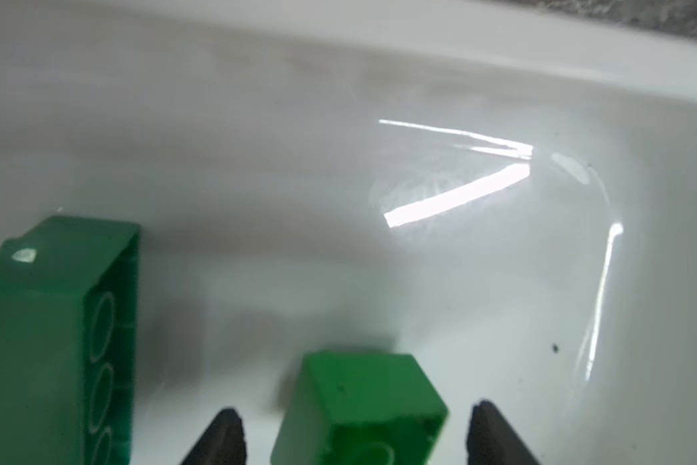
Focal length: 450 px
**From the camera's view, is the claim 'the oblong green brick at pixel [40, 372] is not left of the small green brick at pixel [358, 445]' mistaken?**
yes

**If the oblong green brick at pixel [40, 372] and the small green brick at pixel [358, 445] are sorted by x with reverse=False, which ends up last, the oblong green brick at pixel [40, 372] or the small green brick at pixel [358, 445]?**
the small green brick

